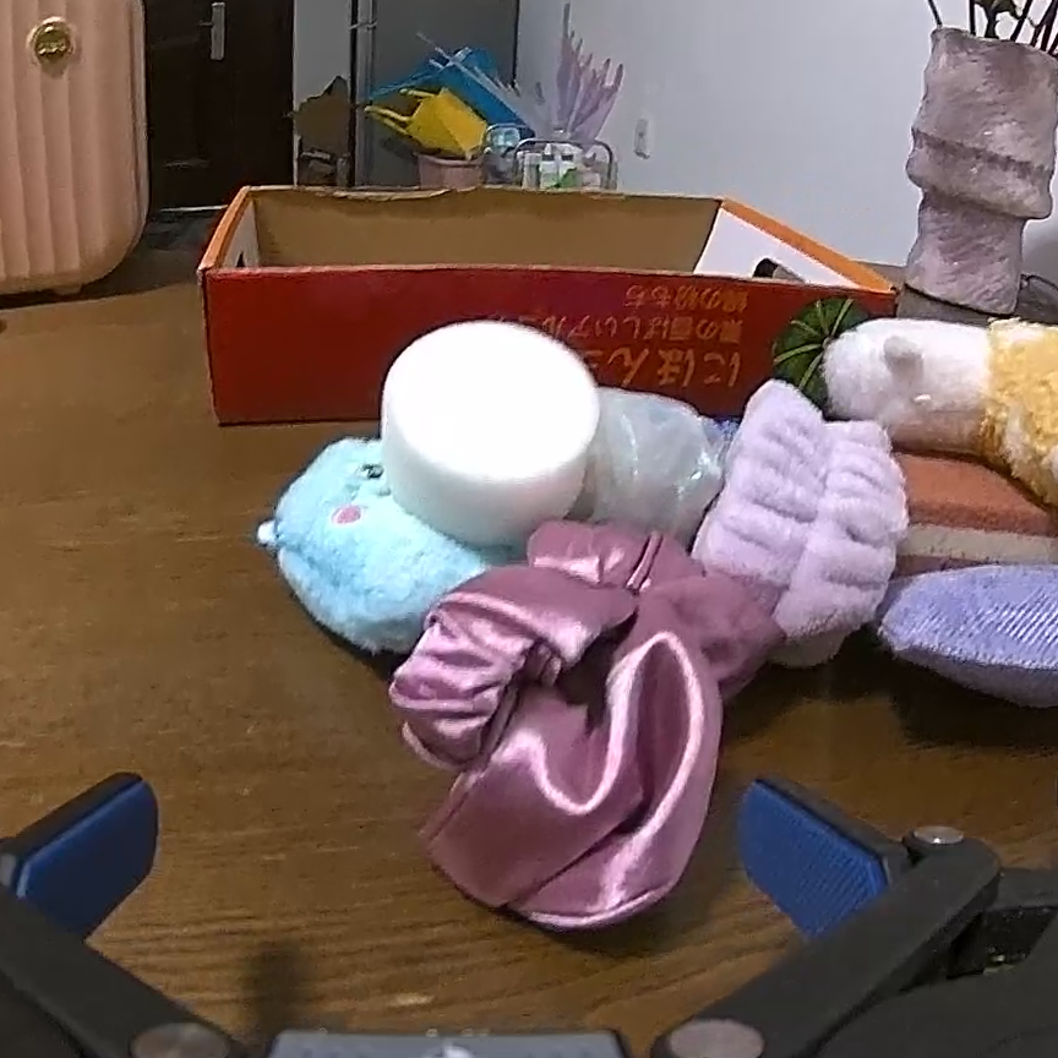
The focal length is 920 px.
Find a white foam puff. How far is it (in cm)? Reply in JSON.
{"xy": [487, 410], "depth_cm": 24.3}
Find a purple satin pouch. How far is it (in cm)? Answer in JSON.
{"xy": [568, 681], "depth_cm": 18.7}
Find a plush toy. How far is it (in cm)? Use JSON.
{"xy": [1018, 393], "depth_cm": 28.0}
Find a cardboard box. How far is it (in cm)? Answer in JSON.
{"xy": [671, 294], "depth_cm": 38.5}
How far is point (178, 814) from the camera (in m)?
0.209
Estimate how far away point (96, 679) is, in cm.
24.9
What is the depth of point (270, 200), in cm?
54.9
